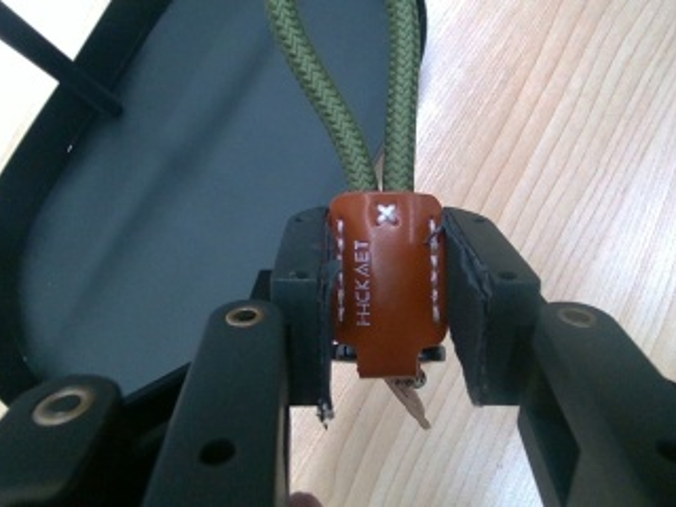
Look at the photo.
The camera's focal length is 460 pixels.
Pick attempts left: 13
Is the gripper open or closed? Closed on an object
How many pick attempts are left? 13 attempts
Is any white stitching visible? Yes, white stitching is visible.
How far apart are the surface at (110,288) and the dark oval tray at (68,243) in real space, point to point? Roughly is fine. 3 cm.
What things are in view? Brown leather tag, green cord, dark tray, wood-grain surface, black gripper
